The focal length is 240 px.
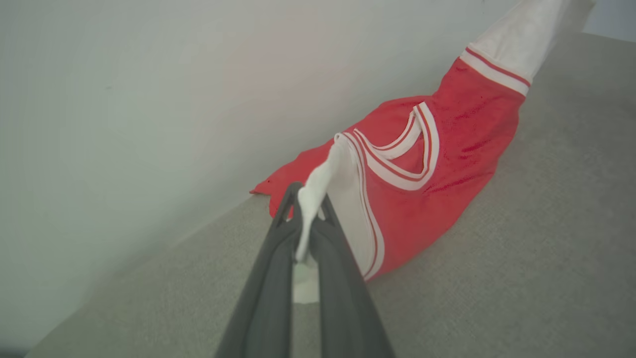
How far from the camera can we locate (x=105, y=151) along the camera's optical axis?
37.7cm

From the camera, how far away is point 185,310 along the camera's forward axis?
24.4 centimetres

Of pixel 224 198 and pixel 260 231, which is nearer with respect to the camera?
pixel 260 231

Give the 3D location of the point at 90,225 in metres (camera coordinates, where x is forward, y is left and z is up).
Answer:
(0.434, 0.423, -0.101)

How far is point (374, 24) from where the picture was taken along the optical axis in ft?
1.483

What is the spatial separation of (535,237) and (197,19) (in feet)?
1.575

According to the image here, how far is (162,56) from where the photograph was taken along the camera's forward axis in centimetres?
34.0

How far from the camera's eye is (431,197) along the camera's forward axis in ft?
0.904

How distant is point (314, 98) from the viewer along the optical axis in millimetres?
487

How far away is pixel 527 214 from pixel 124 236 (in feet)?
2.152

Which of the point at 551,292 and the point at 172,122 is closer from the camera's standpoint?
the point at 551,292

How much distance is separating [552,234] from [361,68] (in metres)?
0.410

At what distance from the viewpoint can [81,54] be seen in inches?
11.76

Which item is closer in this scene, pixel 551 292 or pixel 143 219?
pixel 551 292

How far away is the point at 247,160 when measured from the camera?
19.72 inches

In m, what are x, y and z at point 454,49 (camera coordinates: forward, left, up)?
(0.572, -0.331, 0.294)

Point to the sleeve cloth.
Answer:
[318,183]

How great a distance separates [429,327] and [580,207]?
20.0 centimetres
